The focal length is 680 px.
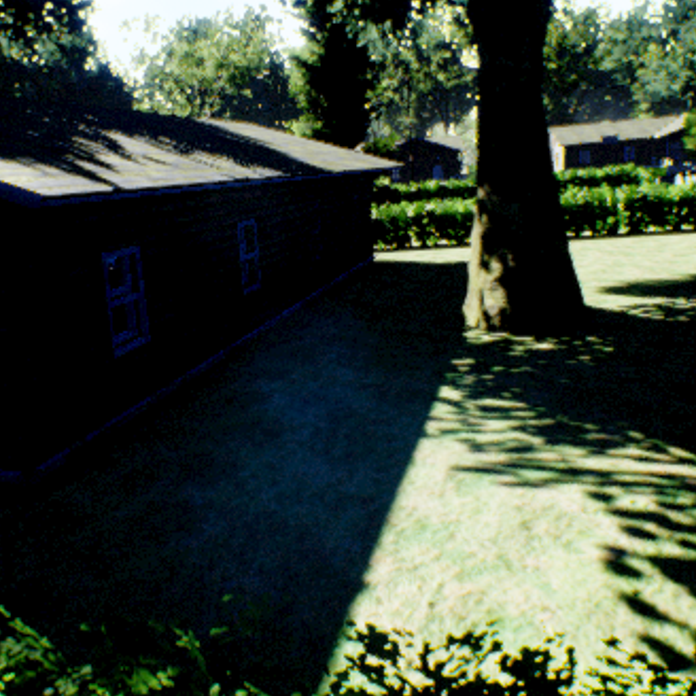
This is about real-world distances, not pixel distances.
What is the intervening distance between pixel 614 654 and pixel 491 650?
9.79 feet

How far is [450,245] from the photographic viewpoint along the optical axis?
30035 mm

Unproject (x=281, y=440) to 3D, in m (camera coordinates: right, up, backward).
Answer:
(-0.96, -1.23, -9.47)

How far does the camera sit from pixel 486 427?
9595 mm

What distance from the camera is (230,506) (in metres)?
7.69

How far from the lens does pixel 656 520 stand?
23.4ft

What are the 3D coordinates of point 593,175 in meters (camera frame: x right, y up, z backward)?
(18.29, 13.32, -52.77)

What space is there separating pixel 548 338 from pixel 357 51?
1356 inches

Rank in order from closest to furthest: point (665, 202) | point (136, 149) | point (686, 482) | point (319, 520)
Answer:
1. point (319, 520)
2. point (686, 482)
3. point (136, 149)
4. point (665, 202)

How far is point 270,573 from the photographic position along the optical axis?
641 cm

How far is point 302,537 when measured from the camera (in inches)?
276

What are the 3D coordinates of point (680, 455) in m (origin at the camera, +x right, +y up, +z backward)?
(3.79, -1.18, -8.53)

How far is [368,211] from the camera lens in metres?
26.1

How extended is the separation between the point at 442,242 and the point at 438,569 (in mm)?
25770

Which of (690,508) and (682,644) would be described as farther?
(690,508)

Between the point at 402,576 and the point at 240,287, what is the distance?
9.28 m

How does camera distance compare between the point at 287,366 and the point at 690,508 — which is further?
the point at 287,366

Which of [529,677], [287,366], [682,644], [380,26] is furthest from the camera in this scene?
[380,26]

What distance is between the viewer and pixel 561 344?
1341 centimetres

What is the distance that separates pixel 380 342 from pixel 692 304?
23.6 feet

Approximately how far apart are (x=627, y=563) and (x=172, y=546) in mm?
4198

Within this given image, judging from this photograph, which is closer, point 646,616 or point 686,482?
point 646,616

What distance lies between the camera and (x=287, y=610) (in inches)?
232
